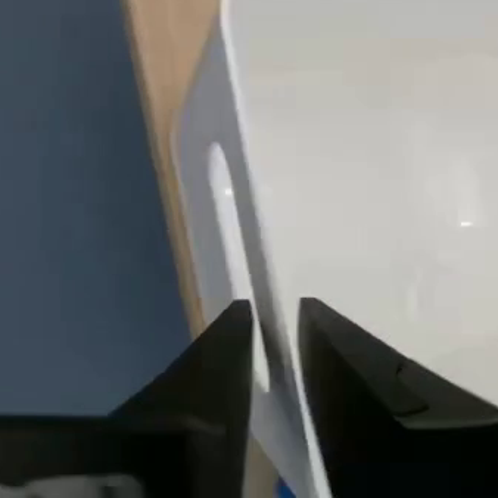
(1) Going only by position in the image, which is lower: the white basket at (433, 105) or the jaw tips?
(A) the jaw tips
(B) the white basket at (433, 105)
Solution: A
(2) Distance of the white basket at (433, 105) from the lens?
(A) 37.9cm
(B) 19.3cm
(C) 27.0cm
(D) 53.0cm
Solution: B
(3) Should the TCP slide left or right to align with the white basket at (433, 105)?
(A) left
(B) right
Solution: B
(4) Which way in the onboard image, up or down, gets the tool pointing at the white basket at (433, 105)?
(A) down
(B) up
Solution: B
